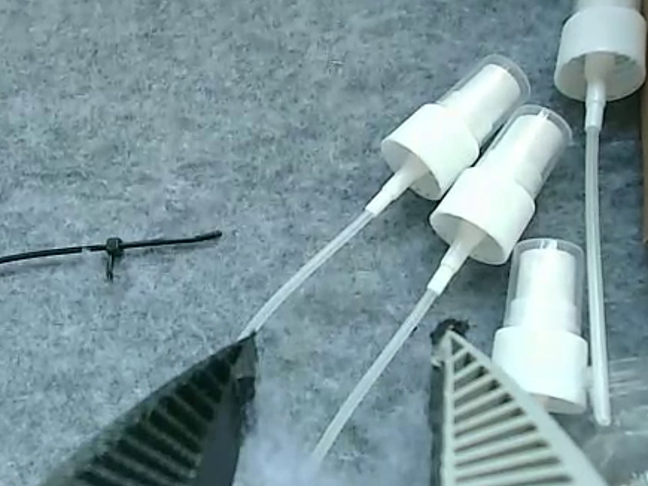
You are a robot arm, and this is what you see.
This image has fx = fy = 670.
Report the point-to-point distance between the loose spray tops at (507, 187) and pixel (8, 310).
about 15.5 centimetres
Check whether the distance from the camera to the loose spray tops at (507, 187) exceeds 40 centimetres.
nope
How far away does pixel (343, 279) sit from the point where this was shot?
about 19.6 centimetres
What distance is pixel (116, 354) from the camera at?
about 19.9 centimetres
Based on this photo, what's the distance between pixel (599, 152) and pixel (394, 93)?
about 6.2 centimetres
